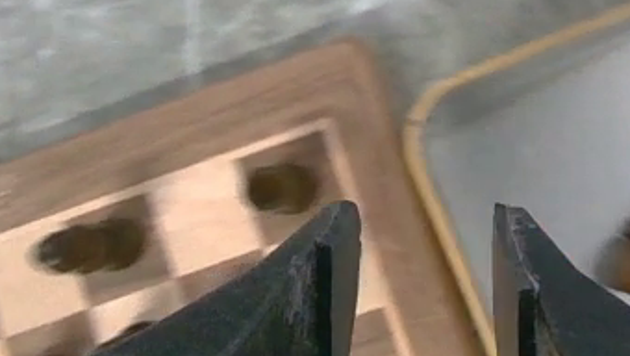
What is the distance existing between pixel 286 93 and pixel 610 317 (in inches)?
7.46

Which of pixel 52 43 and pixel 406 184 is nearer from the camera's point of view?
pixel 406 184

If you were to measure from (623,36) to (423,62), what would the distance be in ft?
0.234

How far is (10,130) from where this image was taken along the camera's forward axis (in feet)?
1.035

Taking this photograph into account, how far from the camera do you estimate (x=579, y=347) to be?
3.13 inches

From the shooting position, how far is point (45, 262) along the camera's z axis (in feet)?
0.791

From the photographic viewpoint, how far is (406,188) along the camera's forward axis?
0.847ft

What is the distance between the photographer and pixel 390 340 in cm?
25.9

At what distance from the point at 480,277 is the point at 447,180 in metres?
0.035

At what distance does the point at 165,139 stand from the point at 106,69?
49mm

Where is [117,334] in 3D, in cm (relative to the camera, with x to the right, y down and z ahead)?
(-6.0, 4.9, 27.0)

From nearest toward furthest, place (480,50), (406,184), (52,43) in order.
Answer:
1. (406,184)
2. (480,50)
3. (52,43)

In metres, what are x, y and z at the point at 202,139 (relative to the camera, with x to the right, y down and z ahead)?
(-0.035, -0.013, 0.274)

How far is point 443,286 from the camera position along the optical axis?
255 mm

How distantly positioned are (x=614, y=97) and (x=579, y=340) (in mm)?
205

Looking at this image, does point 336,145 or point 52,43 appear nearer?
point 336,145

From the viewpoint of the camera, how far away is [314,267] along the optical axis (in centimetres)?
12.5

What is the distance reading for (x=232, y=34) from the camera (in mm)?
298

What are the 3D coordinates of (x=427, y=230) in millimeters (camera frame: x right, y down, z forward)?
(36, 17, 257)

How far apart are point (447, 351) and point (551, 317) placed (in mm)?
170

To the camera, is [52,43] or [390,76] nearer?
[390,76]

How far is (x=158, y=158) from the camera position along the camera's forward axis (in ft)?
0.908

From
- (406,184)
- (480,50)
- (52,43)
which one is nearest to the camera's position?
(406,184)
